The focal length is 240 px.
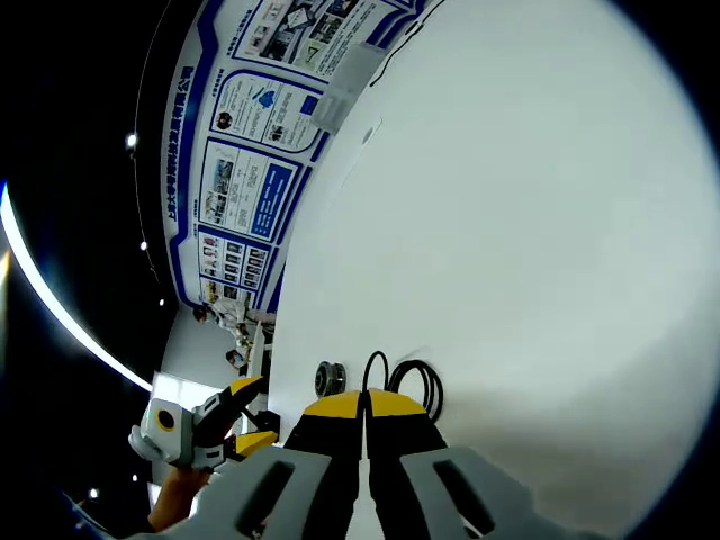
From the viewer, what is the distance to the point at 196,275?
10.231 ft

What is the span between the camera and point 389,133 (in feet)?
1.008

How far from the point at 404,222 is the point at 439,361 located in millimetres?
126

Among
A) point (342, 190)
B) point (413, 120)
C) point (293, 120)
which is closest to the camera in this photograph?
point (413, 120)

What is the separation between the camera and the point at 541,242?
8.7 centimetres

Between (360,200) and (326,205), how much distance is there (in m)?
0.239

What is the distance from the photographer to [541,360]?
0.241 ft

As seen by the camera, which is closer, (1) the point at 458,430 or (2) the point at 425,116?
(1) the point at 458,430

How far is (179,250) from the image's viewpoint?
2672mm

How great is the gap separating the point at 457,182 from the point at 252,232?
296.4cm

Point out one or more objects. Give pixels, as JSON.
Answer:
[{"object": "held ring", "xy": [375, 356]}]

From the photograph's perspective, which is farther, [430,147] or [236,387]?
[236,387]

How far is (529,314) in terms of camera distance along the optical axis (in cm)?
8.5

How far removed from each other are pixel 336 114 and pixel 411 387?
3.491ft

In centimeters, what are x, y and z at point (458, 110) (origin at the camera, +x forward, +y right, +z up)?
(16.5, 8.5, 15.3)

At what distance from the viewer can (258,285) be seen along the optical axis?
11.434ft

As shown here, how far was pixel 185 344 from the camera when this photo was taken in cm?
334.6

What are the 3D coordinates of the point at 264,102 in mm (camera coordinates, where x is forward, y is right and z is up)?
(1524, -870, 1534)
